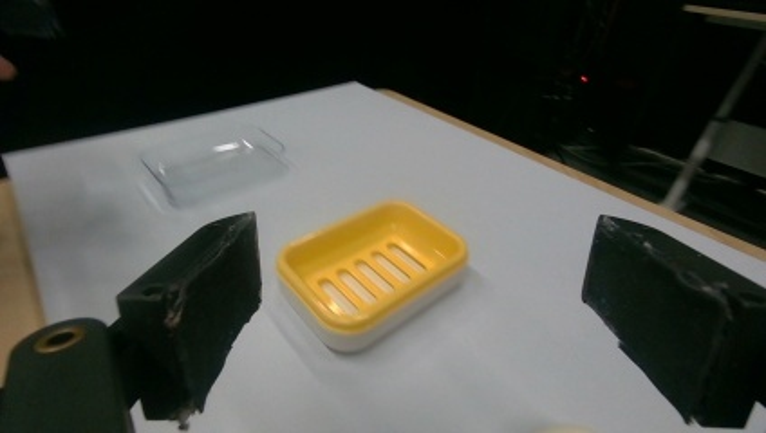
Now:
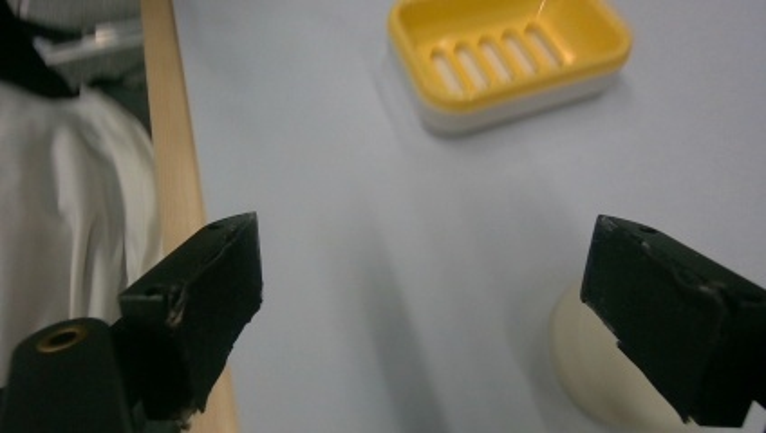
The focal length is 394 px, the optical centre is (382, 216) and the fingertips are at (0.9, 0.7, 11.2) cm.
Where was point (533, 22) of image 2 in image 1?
[391, 242]
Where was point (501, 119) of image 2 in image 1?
[396, 325]
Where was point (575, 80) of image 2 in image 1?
[441, 279]
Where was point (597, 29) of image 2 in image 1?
[440, 238]
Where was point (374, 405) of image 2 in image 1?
out of view
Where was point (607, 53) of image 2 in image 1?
[456, 255]
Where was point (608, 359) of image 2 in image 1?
out of view
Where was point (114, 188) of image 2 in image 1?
out of view
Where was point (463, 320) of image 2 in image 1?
out of view
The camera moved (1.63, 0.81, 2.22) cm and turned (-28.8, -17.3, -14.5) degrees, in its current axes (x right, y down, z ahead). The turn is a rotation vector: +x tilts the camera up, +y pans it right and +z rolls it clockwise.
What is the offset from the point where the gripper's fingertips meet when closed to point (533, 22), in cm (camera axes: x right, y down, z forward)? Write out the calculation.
Same point in image 1: (391, 242)
Lens distortion: small, but the parallax is too slight for a reliable depth
Depth ~ 26.6 cm
Right of the camera = (x - centre x) * depth / focal length = (533 - 382) * 26.6 / 394 = 10.2 cm
Down from the camera = (y - centre y) * depth / focal length = (22 - 216) * 26.6 / 394 = -13.1 cm
Offset = (right, down, depth) - fingertips = (10.2, -13.1, 26.6) - (0.9, 0.7, 11.2) = (9.3, -13.8, 15.4) cm
Would the fingertips close on that exact spot? no
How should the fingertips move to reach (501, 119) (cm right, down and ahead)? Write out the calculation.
Same point in image 1: (396, 325)
Lens distortion: small
Without the rotation = (396, 325) rotated by (28.8, 17.3, 14.5) degrees = (517, 140)
Disparity in y = 140 - 119 = 21 px
Pixels from centre = 140 - 216 = -76 px
Depth = (focal length * move down - pixels from centre * move ahead) / disparity = (394 * 0.81 - (-76) * 2.22) / 21 = (319.14 - (-168.72)) / 21 = 487.86 / 21 = 23.2 cm
Right of the camera = (x - centre x) * depth / focal length = (501 - 382) * 23.2 / 394 = 7.0 cm
Down from the camera = (y - centre y) * depth / focal length = (119 - 216) * 23.2 / 394 = -5.7 cm
Offset = (right, down, depth) - fingertips = (7.0, -5.7, 23.2) - (0.9, 0.7, 11.2) = (6.1, -6.4, 12.0) cm
Would the fingertips close on that exact spot? no
